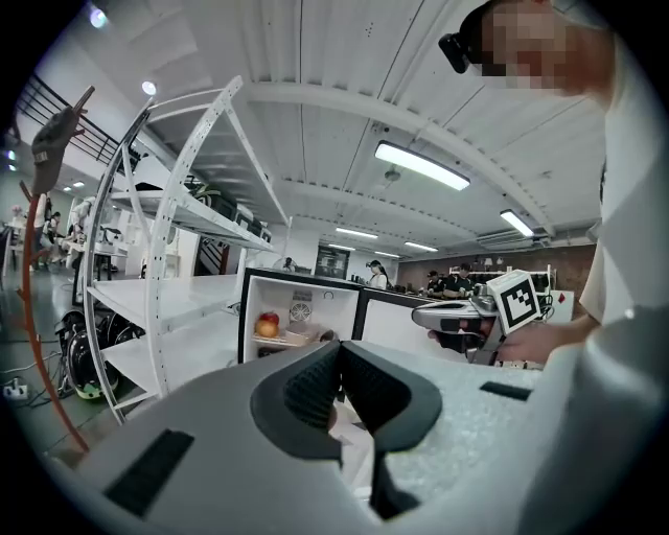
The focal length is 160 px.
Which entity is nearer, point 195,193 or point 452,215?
point 195,193

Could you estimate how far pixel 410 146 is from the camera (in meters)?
1.427

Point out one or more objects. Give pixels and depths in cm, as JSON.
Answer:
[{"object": "fridge", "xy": [301, 313], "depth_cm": 71.2}, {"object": "apple", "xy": [269, 324], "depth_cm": 56.0}]

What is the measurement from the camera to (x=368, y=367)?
79mm

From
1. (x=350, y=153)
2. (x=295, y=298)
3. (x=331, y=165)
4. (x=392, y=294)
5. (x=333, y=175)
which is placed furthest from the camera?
(x=333, y=175)

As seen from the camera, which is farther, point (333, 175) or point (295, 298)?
point (333, 175)

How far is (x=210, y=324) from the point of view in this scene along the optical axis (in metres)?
1.032

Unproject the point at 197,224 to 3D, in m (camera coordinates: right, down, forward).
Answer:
(-0.874, -0.255, 0.785)

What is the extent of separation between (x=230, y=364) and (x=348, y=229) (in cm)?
401.8

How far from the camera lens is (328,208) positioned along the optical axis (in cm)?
379.7

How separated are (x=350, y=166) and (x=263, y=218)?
1.504 meters

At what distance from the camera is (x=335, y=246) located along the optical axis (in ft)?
16.256

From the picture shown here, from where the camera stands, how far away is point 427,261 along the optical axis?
469.2 centimetres

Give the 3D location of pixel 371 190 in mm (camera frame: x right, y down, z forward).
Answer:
(661, -1394, 2771)

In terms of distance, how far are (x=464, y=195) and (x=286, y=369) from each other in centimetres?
324.5

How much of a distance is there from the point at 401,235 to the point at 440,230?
3.847ft

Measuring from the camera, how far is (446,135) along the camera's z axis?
1.128 metres

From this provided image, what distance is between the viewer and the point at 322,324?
726mm
